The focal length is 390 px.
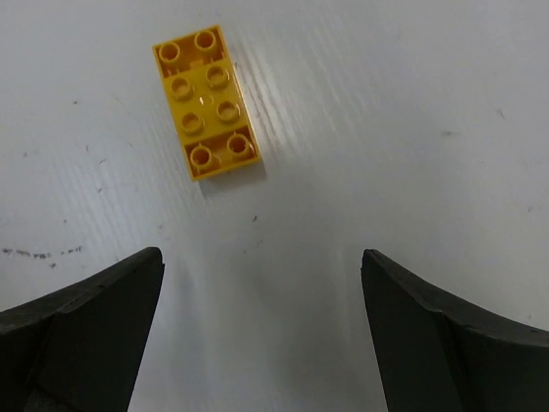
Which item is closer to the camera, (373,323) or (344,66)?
(373,323)

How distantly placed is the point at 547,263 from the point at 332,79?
0.129 meters

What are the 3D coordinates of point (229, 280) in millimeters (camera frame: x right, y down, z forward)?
(-21, 34, 179)

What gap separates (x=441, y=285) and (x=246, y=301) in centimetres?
8.9

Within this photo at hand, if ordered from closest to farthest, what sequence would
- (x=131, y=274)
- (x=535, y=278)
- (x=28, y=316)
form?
(x=28, y=316) → (x=131, y=274) → (x=535, y=278)

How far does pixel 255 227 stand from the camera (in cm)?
18.0

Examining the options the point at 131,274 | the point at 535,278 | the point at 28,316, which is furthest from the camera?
the point at 535,278

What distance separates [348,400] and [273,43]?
16.9cm

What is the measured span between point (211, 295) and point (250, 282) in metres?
0.019

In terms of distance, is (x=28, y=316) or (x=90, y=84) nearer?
(x=28, y=316)

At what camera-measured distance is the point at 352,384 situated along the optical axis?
0.173 meters

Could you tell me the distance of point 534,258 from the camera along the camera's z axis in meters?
0.174

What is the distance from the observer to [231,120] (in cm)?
16.2

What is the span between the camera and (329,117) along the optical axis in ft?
0.597

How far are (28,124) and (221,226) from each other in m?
0.109

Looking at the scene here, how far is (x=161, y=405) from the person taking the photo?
0.177 metres

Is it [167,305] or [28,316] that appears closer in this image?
[28,316]

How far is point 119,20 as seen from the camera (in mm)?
190

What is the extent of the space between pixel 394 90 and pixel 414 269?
0.084 meters

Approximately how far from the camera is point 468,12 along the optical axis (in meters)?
0.183

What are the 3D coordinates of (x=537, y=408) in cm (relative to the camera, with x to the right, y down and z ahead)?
(3.7, 2.9, 5.4)

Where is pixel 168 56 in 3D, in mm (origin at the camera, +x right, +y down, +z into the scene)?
(-47, -66, 170)

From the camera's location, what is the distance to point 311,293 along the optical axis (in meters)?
0.177
